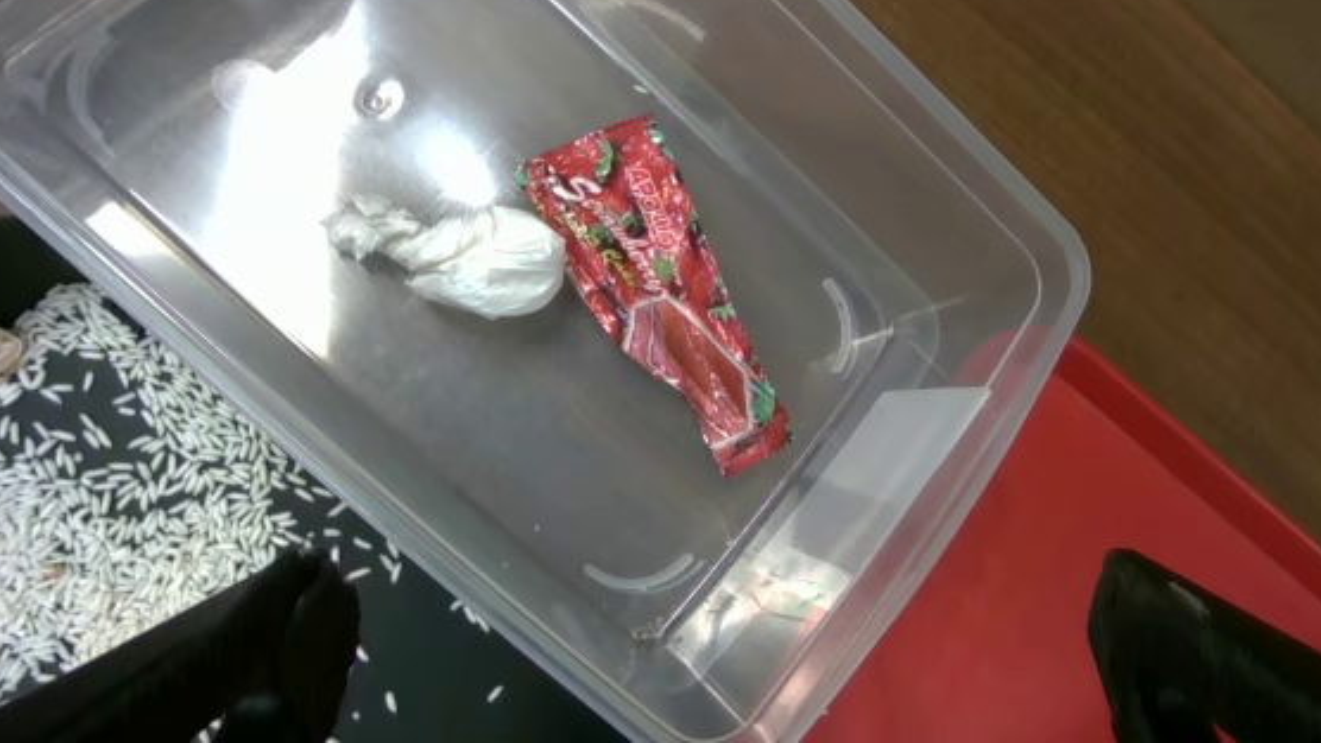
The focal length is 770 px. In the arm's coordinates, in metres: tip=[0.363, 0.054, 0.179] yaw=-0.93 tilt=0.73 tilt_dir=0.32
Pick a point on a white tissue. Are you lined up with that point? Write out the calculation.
White tissue: pixel (481, 259)
Going straight down, the gripper lands at: (574, 531)
Offset right in the picture ≈ -0.037 m
Offset up in the picture ≈ 0.085 m
Picture right, in the arm's axes = (cos(yaw), sin(yaw)) = (cos(-0.93), sin(-0.93)) = (0.598, -0.802)
Picture up, in the arm's axes = (-sin(yaw), cos(yaw)) = (0.802, 0.598)
Move = offset right · picture right + offset up · picture up = -0.037 · (0.598, -0.802) + 0.085 · (0.802, 0.598) = (0.046, 0.081) m
Goal = tip + move = (0.363, 0.054) + (0.046, 0.081) = (0.409, 0.135) m
Distance to move = √(0.046² + 0.081²) = 0.093 m
Lined up (within 0.02 m)? 0.093 ≥ 0.02, so no
